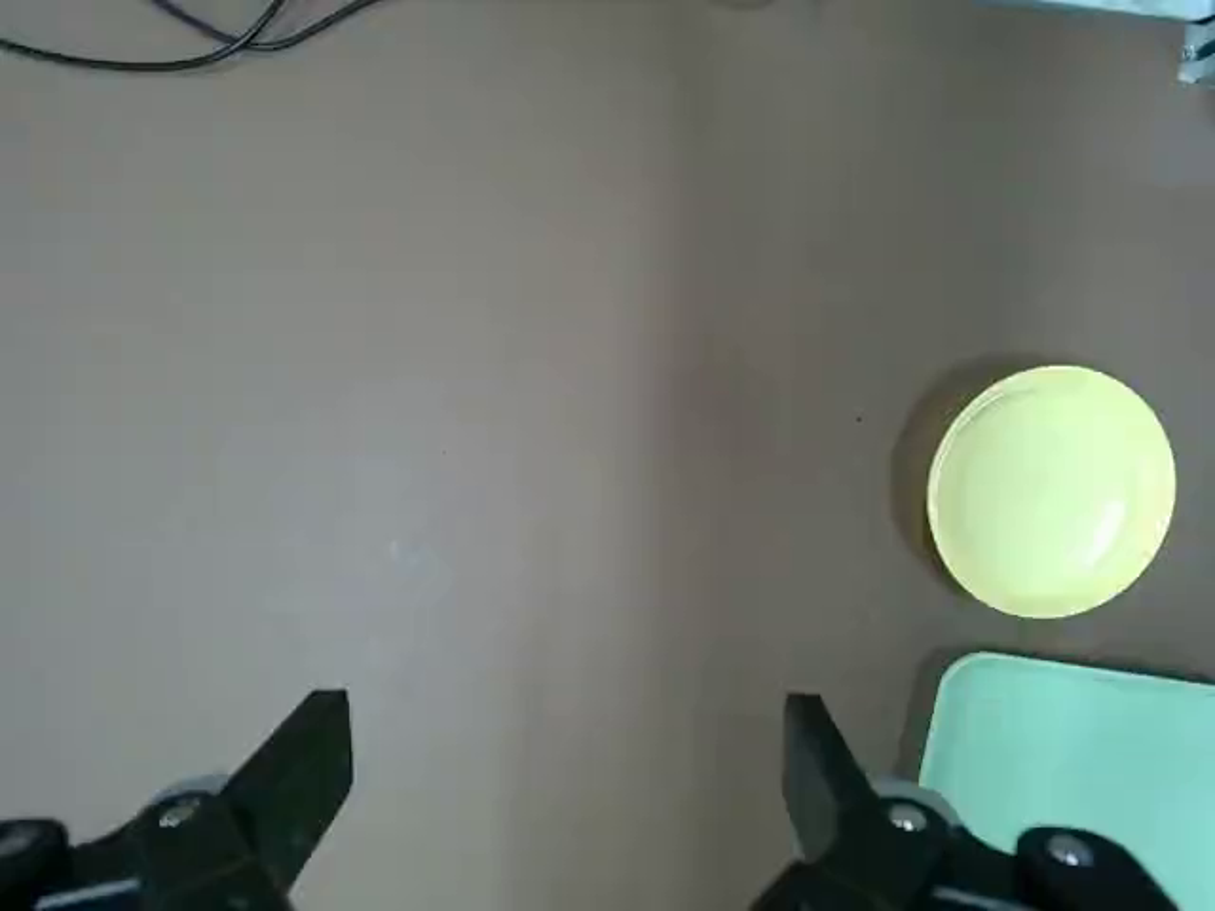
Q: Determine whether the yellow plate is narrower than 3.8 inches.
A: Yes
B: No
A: B
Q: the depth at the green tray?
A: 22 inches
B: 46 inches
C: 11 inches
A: A
